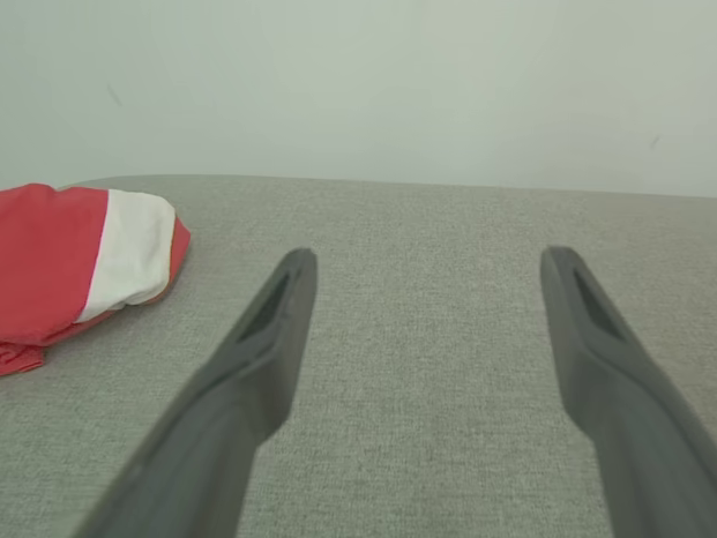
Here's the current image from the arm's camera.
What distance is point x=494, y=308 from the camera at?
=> About 298 millimetres.
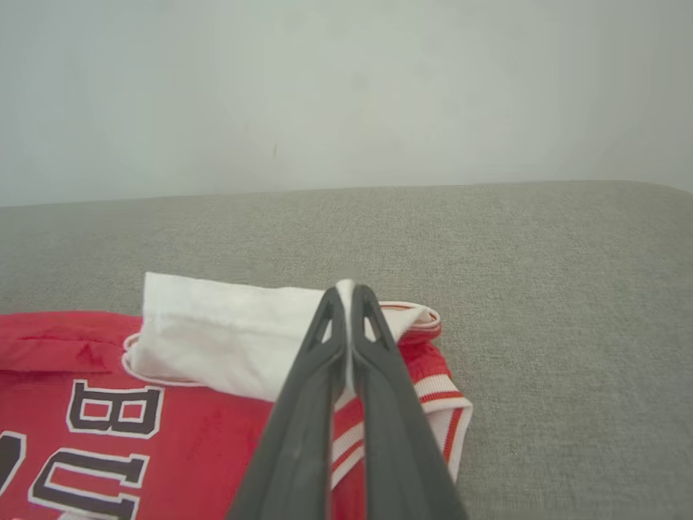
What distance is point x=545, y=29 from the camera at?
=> About 410 millimetres.
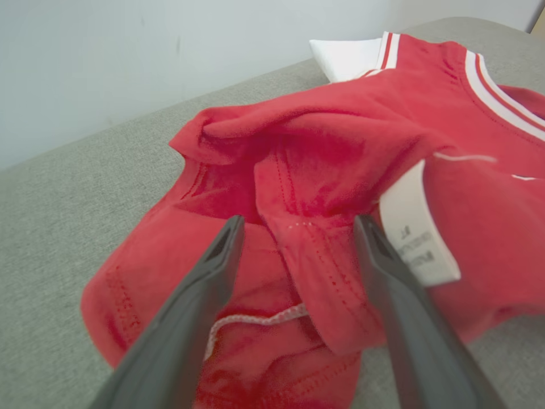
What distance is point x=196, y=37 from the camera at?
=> About 383 millimetres.
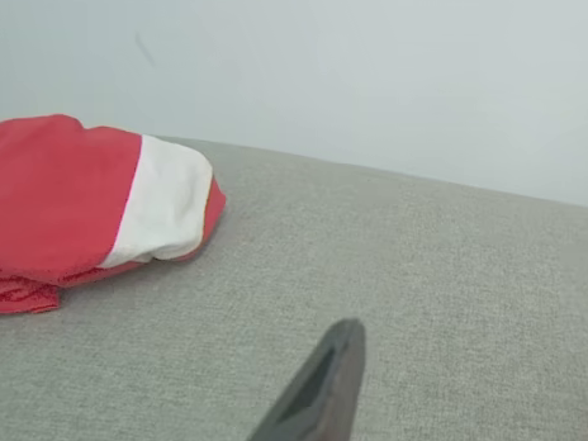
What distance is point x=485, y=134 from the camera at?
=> About 604 millimetres.
